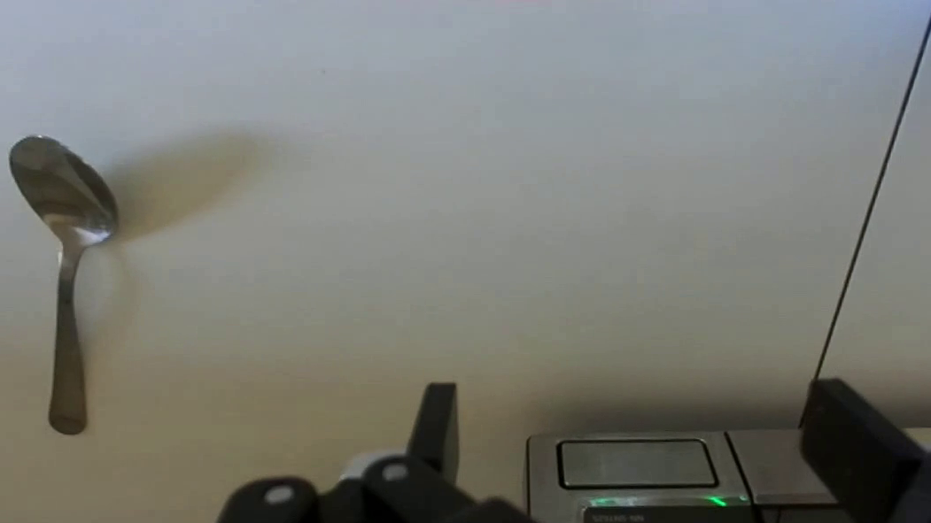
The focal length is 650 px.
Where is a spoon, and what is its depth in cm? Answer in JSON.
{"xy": [67, 293], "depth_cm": 28.7}
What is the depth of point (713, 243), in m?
0.266
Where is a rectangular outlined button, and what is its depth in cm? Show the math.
Pixel: (637, 465)
Edge pixels: (558, 465), (711, 462)
Size in pixels = √((711 - 558)² + (465 - 462)²) = 153 px
Actual size ≈ 6.5 cm
Distance from the camera = focal length × actual size / size in pixels = 650 × 6.5 / 153 = 27.6 cm
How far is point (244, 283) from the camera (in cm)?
28.3
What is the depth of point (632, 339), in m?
0.292
